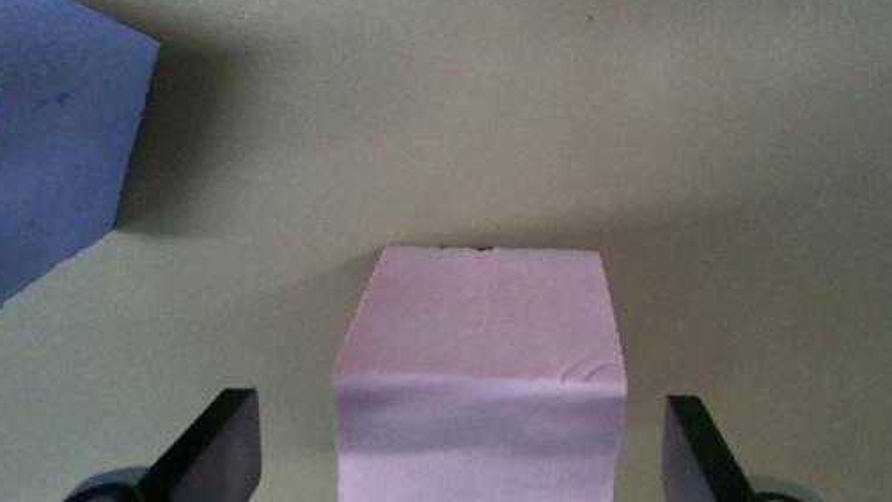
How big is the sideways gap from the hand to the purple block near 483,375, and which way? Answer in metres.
0.006 to the right
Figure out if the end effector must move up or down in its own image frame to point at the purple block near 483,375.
up
